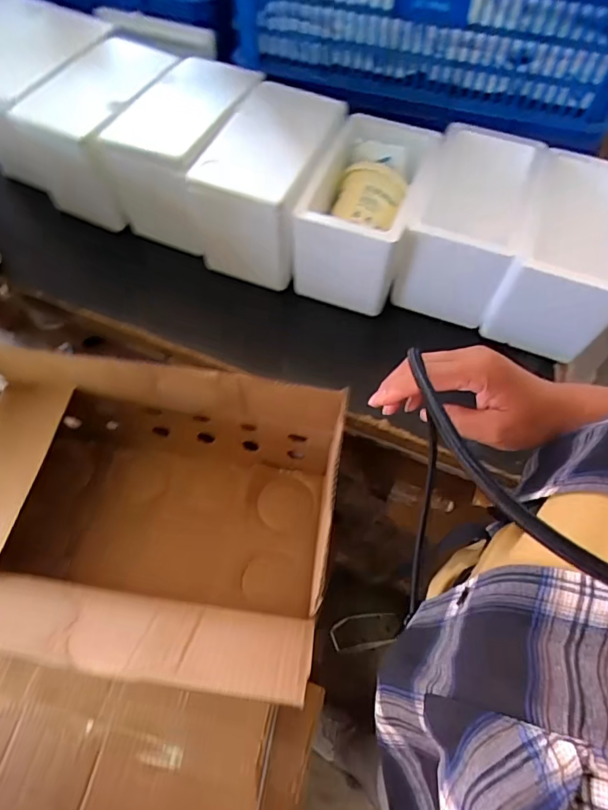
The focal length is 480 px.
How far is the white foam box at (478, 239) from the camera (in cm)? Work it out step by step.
Opposite edges: (491, 131), (438, 319)
Real size: about 29.3 cm
Size in the image = sqrt((491 - 438)^2 + (319 - 131)^2) = 195 px
Depth = focal length * real size / size in the image = 480 * 29.3 / 195 = 72.1 cm
